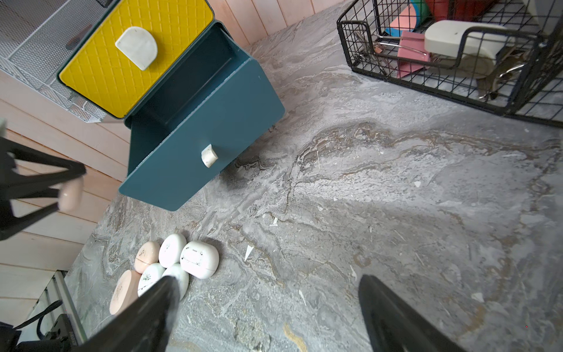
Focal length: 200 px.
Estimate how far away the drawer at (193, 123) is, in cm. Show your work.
Real span ≈ 18.4 cm
Opposite edges: (122, 193), (257, 61)
Apparent span = √((257 - 122)² + (193 - 61)²) = 189 px
Distance = focal length · real span / apparent span = 200 · 18.4 / 189 = 19.5 cm
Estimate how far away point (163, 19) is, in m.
0.23
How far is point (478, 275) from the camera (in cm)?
14.1
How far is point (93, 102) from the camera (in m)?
0.25
